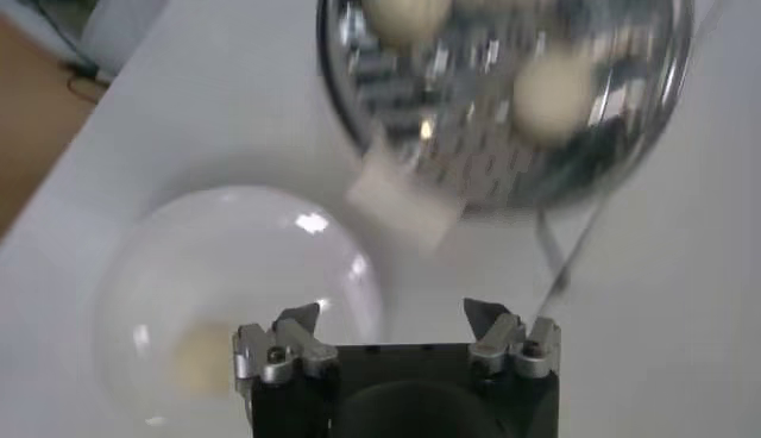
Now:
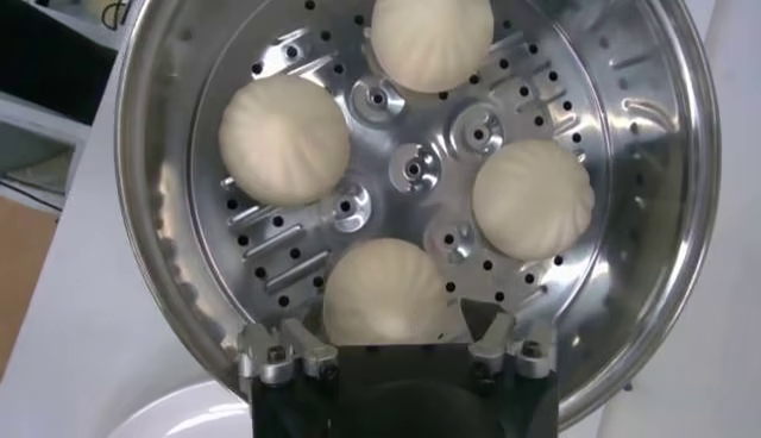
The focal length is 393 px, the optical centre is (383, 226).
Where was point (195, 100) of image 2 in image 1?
out of view
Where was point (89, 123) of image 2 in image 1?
out of view
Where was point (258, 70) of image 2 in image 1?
out of view
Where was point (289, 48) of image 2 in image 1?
out of view
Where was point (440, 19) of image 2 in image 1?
out of view
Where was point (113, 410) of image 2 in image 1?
[161, 196]
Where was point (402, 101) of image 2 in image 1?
out of view
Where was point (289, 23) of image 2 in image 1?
out of view
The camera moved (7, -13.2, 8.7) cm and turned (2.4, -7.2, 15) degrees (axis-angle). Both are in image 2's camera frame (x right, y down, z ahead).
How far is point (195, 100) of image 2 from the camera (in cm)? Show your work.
In image 1: out of view, so can't triangulate
Depth ≈ 22.8 cm
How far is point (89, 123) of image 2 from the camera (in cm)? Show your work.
In image 1: out of view, so can't triangulate
Depth ≈ 83.3 cm
